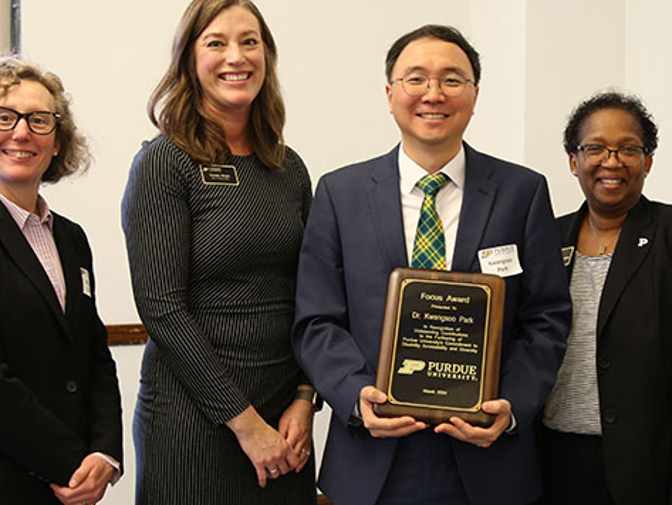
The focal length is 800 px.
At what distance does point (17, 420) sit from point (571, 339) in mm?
1286

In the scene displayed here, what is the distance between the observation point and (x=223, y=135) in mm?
2004

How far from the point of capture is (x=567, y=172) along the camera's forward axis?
12.6 ft

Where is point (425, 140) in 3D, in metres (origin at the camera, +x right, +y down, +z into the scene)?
(0.20, -0.25, 1.80)

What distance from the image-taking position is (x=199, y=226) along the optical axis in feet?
6.26

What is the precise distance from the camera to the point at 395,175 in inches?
73.1

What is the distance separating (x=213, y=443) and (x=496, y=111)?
2.65 m

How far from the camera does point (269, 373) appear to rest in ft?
6.43

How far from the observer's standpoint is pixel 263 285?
196cm

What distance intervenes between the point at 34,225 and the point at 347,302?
0.76m

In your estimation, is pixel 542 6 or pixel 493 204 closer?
pixel 493 204

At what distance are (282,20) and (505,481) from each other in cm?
277

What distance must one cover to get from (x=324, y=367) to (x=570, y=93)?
2.55 meters

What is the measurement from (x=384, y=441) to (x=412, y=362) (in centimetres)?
20

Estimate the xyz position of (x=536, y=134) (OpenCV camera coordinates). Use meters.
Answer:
(0.96, -0.56, 3.78)

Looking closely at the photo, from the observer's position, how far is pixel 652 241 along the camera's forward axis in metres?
1.96

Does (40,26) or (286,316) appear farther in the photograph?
(40,26)

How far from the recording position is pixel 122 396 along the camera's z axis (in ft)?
12.3

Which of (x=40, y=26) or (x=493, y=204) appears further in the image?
(x=40, y=26)

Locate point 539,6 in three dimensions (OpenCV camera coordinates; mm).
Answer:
(963, -1166, 3729)

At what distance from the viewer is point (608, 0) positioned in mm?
3817
